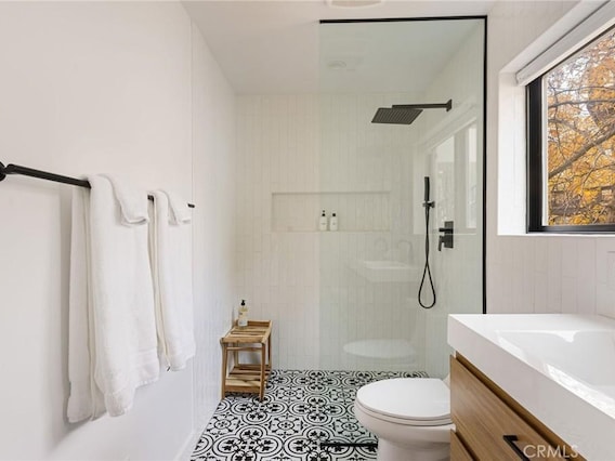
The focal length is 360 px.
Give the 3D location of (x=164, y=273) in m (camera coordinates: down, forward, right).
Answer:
(0.15, 1.26, -0.51)

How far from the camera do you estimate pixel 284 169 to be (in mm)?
3019

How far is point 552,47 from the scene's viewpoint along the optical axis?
4.88 feet

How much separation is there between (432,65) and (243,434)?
8.14ft

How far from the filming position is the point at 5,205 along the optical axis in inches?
31.7

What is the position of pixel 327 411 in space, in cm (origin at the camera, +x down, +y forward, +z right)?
(119, 234, 13)

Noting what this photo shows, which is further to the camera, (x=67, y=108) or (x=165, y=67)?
(x=165, y=67)

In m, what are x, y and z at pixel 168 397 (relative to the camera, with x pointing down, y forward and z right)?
(0.81, 1.71, -0.67)

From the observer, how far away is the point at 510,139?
5.94 feet

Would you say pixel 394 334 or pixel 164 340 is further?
pixel 394 334

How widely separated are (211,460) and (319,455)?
1.92 ft

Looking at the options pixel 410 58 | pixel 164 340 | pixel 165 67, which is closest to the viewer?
pixel 164 340

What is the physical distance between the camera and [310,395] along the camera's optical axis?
2528mm

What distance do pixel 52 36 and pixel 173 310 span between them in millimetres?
900

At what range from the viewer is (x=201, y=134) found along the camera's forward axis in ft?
7.21

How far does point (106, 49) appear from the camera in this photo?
3.94 ft

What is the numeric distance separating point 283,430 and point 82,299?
65.1 inches

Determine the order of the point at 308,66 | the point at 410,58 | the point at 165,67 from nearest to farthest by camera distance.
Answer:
the point at 165,67, the point at 410,58, the point at 308,66

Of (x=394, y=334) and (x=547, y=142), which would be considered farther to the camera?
(x=394, y=334)

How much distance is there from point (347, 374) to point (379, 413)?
0.75 meters

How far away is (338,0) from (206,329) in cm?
199

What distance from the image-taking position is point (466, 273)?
2.04 metres

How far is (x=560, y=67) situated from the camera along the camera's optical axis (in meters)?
1.55
